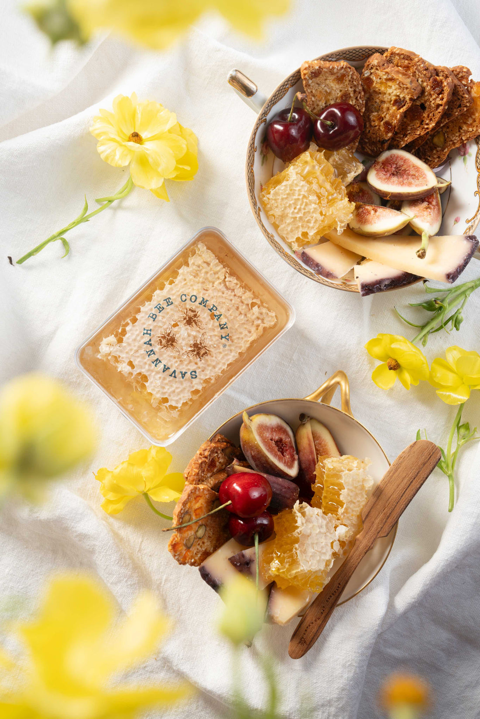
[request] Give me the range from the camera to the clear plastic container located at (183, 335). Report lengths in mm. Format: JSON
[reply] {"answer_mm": 388}
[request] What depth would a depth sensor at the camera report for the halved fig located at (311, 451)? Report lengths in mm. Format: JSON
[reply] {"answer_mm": 369}
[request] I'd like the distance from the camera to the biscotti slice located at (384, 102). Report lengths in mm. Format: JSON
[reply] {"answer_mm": 350}
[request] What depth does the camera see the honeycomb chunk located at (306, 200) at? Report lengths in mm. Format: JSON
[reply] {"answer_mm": 354}
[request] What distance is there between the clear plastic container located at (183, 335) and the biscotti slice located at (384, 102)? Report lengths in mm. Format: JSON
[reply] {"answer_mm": 166}
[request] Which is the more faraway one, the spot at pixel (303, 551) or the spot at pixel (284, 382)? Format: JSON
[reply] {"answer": "spot at pixel (284, 382)"}
